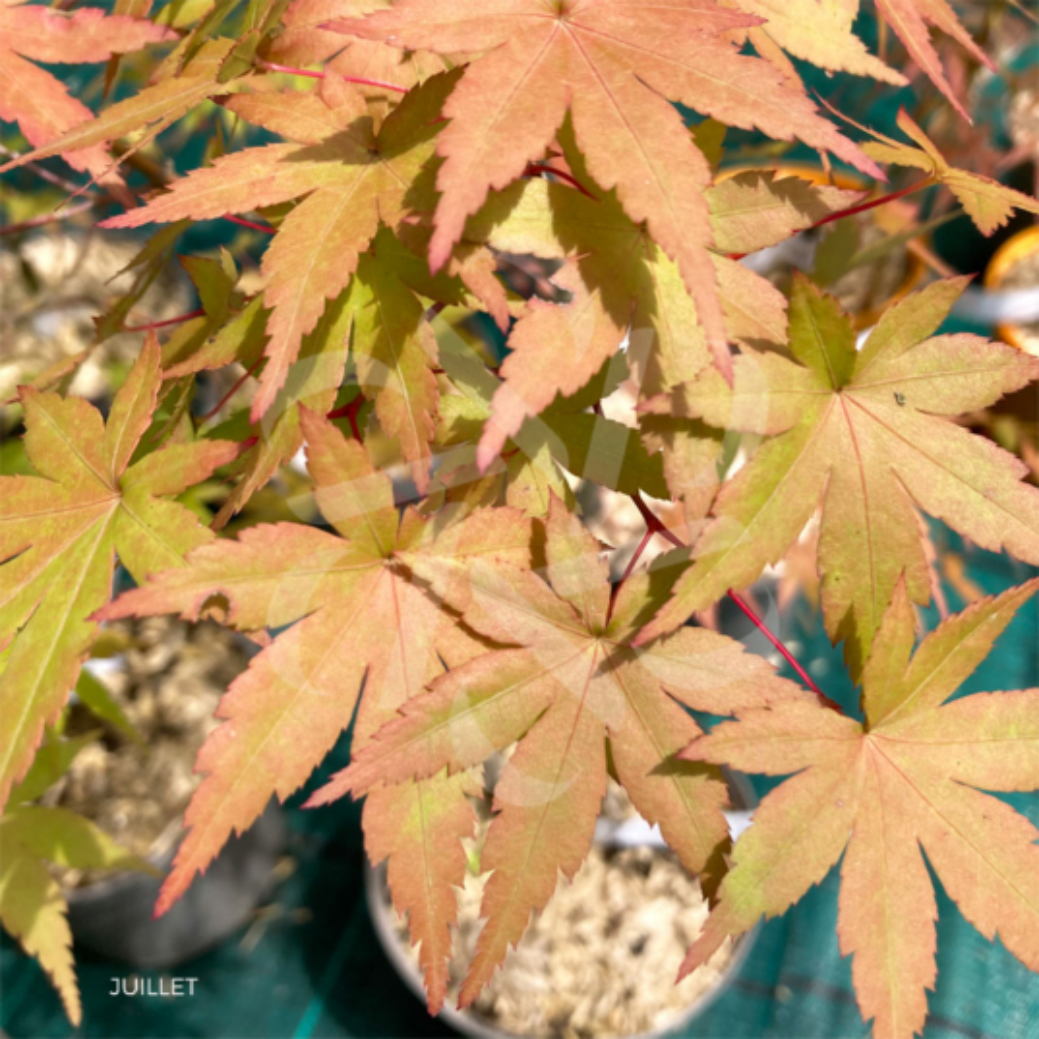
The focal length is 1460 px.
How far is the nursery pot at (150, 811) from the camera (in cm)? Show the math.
Edge pixels: (143, 618), (183, 962)
Actual size ≈ 12.3 cm
Size in the image = √((183 - 143)² + (962 - 618)²) = 346 px
Depth = focal length × actual size / size in the image = 1460 × 12.3 / 346 = 51.9 cm
